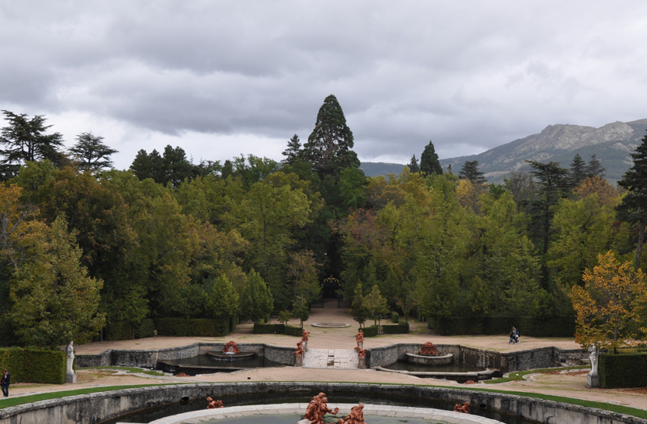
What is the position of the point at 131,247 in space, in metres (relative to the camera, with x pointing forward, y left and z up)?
(40.28, 14.12, -2.65)

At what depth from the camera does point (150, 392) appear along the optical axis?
75.9 ft

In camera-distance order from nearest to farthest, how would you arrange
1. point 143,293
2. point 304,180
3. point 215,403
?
point 215,403 < point 143,293 < point 304,180

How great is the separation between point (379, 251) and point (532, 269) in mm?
14723

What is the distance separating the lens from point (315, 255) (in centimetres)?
6311

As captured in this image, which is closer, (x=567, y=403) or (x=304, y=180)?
(x=567, y=403)

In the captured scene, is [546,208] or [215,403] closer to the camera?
[215,403]

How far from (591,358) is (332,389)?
1248cm

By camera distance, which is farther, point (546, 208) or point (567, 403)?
point (546, 208)

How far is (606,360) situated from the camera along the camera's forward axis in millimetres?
24545

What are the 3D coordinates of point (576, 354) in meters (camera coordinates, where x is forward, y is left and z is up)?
(34.10, -16.20, -9.10)

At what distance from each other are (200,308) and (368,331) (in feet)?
44.8

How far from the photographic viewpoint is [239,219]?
56.2 metres

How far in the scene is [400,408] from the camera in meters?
20.2

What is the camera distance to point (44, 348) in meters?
25.2

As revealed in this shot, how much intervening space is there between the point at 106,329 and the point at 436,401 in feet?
86.3

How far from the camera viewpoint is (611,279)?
26.9m

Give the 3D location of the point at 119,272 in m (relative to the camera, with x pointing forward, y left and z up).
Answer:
(40.76, 15.16, -4.49)

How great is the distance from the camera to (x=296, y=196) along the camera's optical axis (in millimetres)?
56575

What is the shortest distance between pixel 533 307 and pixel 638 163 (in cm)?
1361

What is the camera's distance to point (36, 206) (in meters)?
35.8

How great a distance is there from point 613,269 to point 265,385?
60.5ft

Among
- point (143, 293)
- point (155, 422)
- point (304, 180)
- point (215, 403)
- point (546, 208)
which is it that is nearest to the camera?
point (155, 422)
